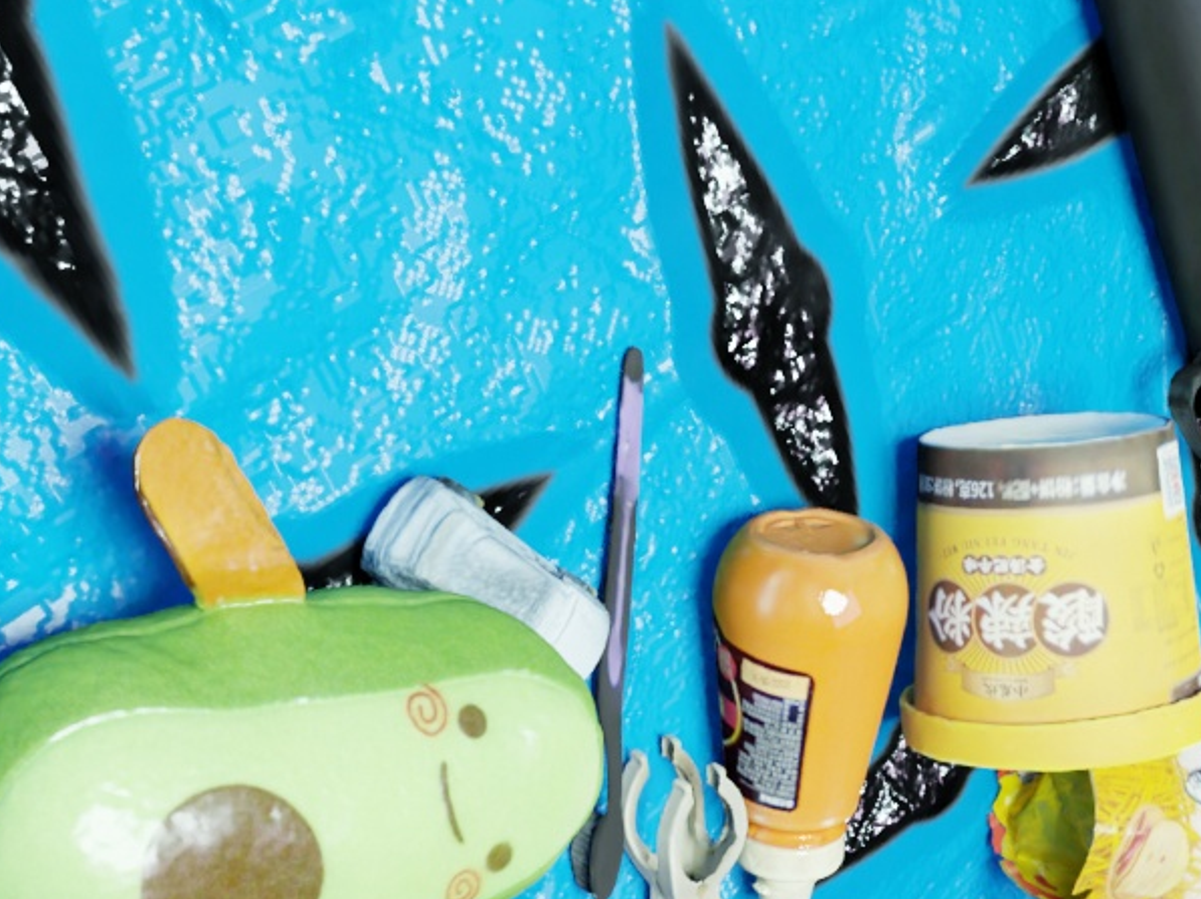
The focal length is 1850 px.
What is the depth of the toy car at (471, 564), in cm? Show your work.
Endpoints: (375, 518), (610, 628)
True span ≈ 8.0 cm
Span in the image = sqrt((610 - 375)^2 + (628 - 518)^2) = 259 px
Depth = focal length * true span / span in the image = 1850 * 8.0 / 259 = 57.1 cm
